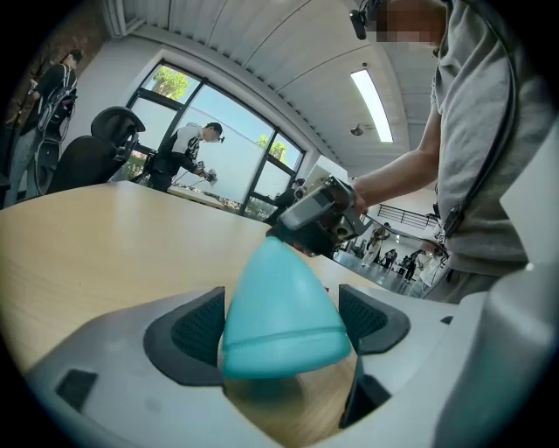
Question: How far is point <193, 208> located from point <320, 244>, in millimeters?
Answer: Around 604 millimeters

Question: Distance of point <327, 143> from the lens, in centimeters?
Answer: Around 282.5 centimeters

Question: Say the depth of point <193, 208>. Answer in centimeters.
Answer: Around 56.2 centimeters

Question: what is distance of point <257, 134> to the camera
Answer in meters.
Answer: Around 2.323 meters

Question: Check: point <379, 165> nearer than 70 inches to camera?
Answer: No

